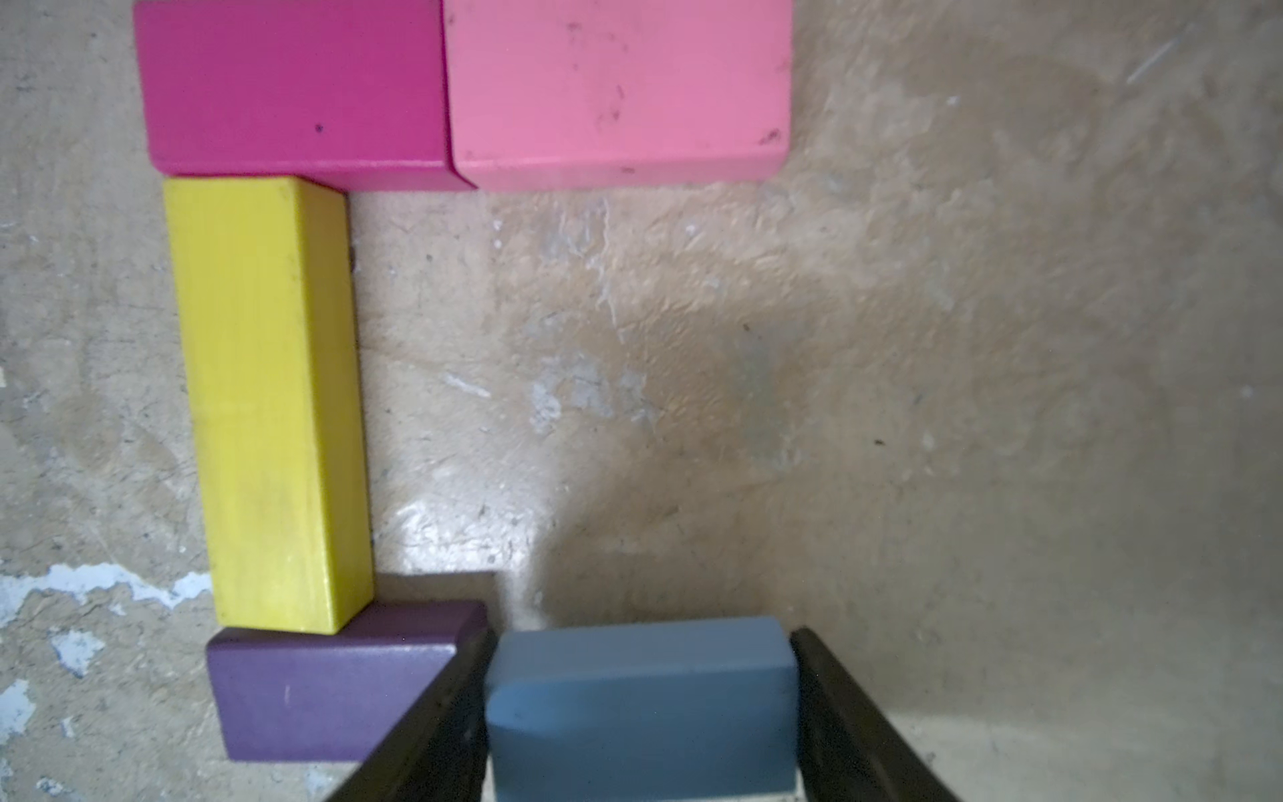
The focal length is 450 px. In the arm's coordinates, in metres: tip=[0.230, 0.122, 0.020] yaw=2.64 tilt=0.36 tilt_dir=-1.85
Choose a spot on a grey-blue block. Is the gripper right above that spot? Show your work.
Grey-blue block: at (639, 700)
Where the gripper would land: (640, 657)
Error right in the picture: about 0.001 m
Error up in the picture: about 0.003 m
Picture right, in the arm's axes = (cos(yaw), sin(yaw)) = (cos(2.64), sin(2.64)) = (-0.877, 0.481)
Picture up, in the arm's axes = (-sin(yaw), cos(yaw)) = (-0.481, -0.877)
Move = error right * picture right + error up * picture up = 0.001 * (-0.877, 0.481) + 0.003 * (-0.481, -0.877) = (-0.002, -0.002) m
New position = tip + move = (0.230, 0.122) + (-0.002, -0.002) = (0.228, 0.120) m
Length of the move = sqrt((-0.002)^2 + (-0.002)^2) = 0.003 m
Lined up (within 0.02 m)? 0.003 < 0.02, so yes
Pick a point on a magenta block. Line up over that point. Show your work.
Magenta block: at (291, 91)
Where the gripper would land: (640, 657)
Error right in the picture: about -0.065 m
Error up in the picture: about 0.104 m
Picture right, in the arm's axes = (cos(yaw), sin(yaw)) = (cos(2.64), sin(2.64)) = (-0.877, 0.481)
Picture up, in the arm's axes = (-sin(yaw), cos(yaw)) = (-0.481, -0.877)
Move = error right * picture right + error up * picture up = -0.065 * (-0.877, 0.481) + 0.104 * (-0.481, -0.877) = (0.007, -0.122) m
New position = tip + move = (0.230, 0.122) + (0.007, -0.122) = (0.237, 0.000) m
Length of the move = sqrt(0.007^2 + (-0.122)^2) = 0.122 m
Lined up already (within 0.02 m)? 0.122 >= 0.02, so no
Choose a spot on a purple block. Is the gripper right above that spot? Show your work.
Purple block: at (326, 687)
Where the gripper would land: (640, 657)
Error right in the picture: about -0.070 m
Error up in the picture: about -0.010 m
Picture right, in the arm's axes = (cos(yaw), sin(yaw)) = (cos(2.64), sin(2.64)) = (-0.877, 0.481)
Picture up, in the arm's axes = (-sin(yaw), cos(yaw)) = (-0.481, -0.877)
Move = error right * picture right + error up * picture up = -0.070 * (-0.877, 0.481) + (-0.010) * (-0.481, -0.877) = (0.066, -0.025) m
New position = tip + move = (0.230, 0.122) + (0.066, -0.025) = (0.296, 0.097) m
Length of the move = sqrt(0.066^2 + (-0.025)^2) = 0.071 m
Lined up (within 0.02 m)? 0.071 >= 0.02, so no
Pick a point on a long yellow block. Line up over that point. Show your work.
Long yellow block: at (271, 403)
Where the gripper would land: (640, 657)
Error right in the picture: about -0.076 m
Error up in the picture: about 0.049 m
Picture right, in the arm's axes = (cos(yaw), sin(yaw)) = (cos(2.64), sin(2.64)) = (-0.877, 0.481)
Picture up, in the arm's axes = (-sin(yaw), cos(yaw)) = (-0.481, -0.877)
Move = error right * picture right + error up * picture up = -0.076 * (-0.877, 0.481) + 0.049 * (-0.481, -0.877) = (0.043, -0.080) m
New position = tip + move = (0.230, 0.122) + (0.043, -0.080) = (0.273, 0.042) m
Length of the move = sqrt(0.043^2 + (-0.080)^2) = 0.091 m
Lined up already (within 0.02 m)? 0.091 >= 0.02, so no
